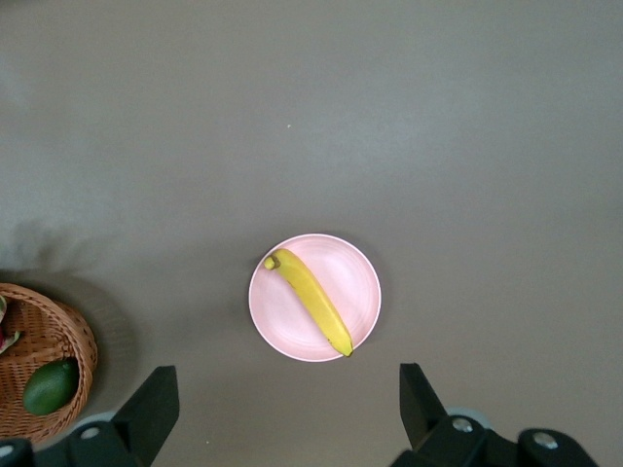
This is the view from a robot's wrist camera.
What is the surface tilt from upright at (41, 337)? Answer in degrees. 87
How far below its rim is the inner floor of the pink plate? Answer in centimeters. 1.5
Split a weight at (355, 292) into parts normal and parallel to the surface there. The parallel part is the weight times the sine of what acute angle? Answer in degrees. 10
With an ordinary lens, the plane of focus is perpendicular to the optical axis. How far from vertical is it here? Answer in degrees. 83
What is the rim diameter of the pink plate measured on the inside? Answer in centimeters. 18.0
